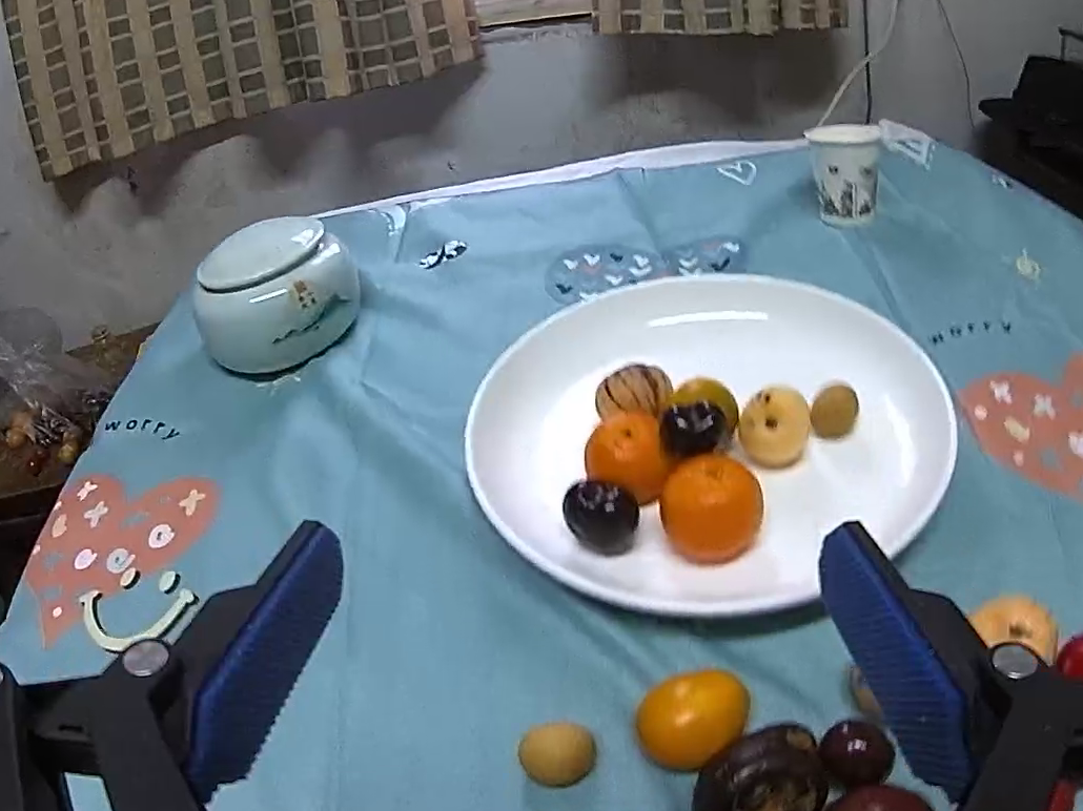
### 2.7 inches: is the dark fruit at pixel <598, 513> wider than that? Yes or no?
no

### The white plate at pixel <744, 332> from the dark fruit at pixel <598, 513>, distance? Tell me briefly.
Estimated: 7.3 inches.

### Give me the range from the camera to the dark fruit at pixel <598, 513>. Tell me briefly.
About 10.8 inches from the camera.

### What's the depth of the white plate at pixel <744, 332> in this frame? Tell me briefly.
Roughly 16.1 inches.

